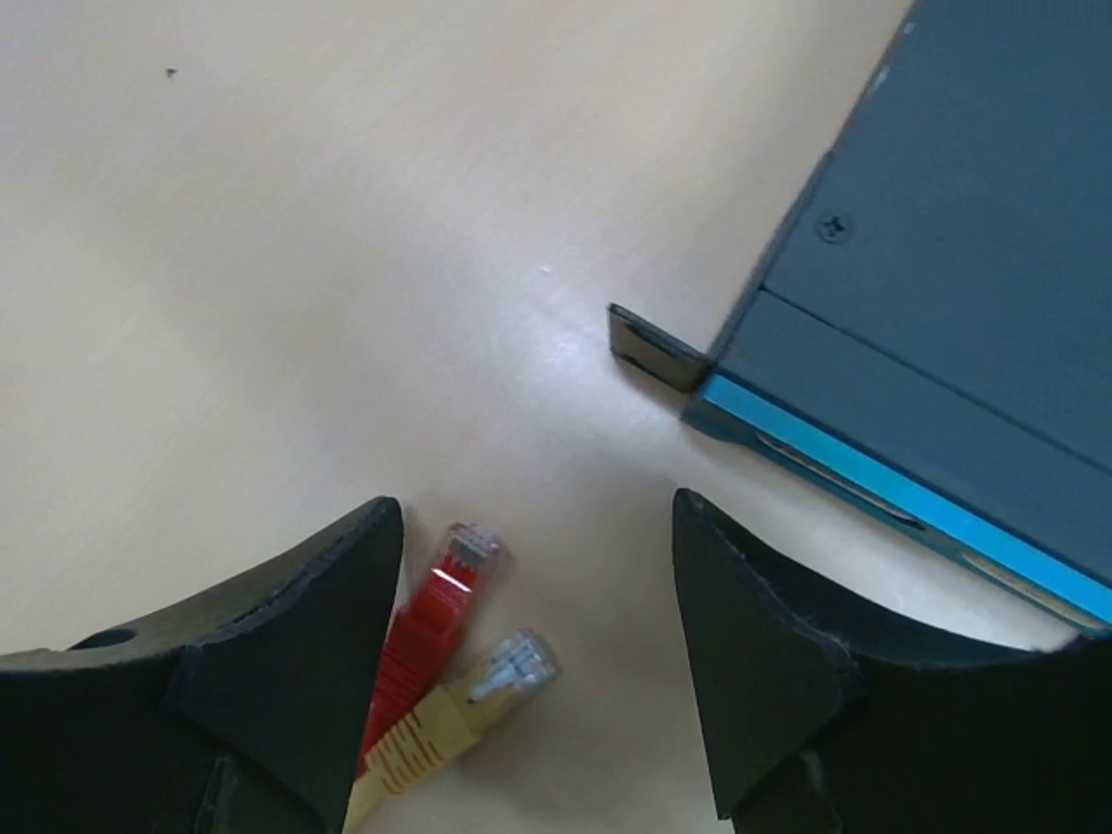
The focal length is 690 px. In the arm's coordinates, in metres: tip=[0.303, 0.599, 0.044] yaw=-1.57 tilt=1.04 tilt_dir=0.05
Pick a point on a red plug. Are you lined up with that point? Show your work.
Red plug: pixel (430, 626)
Spot straight below the gripper: (539, 511)
Gap right in the picture ≈ -0.024 m
Gap up in the picture ≈ -0.024 m
Picture right, in the arm's axes = (cos(yaw), sin(yaw)) = (cos(-1.57), sin(-1.57)) = (0.001, -1.000)
Picture up, in the arm's axes = (-sin(yaw), cos(yaw)) = (1.000, 0.001)
Move = gap right × picture right + gap up × picture up = -0.024 × (0.001, -1.000) + (-0.024) × (1.000, 0.001) = (-0.024, 0.024) m
Goal = tip + move = (0.303, 0.599) + (-0.024, 0.024) = (0.279, 0.623) m
Distance to move = √((-0.024)² + 0.024²) = 0.034 m
Lined up (within 0.02 m)? 0.034 ≥ 0.02, so no
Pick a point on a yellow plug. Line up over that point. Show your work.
Yellow plug: pixel (445, 725)
Spot straight below the gripper: (539, 511)
Gap right in the picture ≈ -0.020 m
Gap up in the picture ≈ -0.045 m
Picture right, in the arm's axes = (cos(yaw), sin(yaw)) = (cos(-1.57), sin(-1.57)) = (0.001, -1.000)
Picture up, in the arm's axes = (-sin(yaw), cos(yaw)) = (1.000, 0.001)
Move = gap right × picture right + gap up × picture up = -0.020 × (0.001, -1.000) + (-0.045) × (1.000, 0.001) = (-0.045, 0.020) m
Goal = tip + move = (0.303, 0.599) + (-0.045, 0.020) = (0.258, 0.619) m
Distance to move = √((-0.045)² + 0.020²) = 0.049 m
Lined up before moving (within 0.02 m)? 0.049 ≥ 0.02, so no
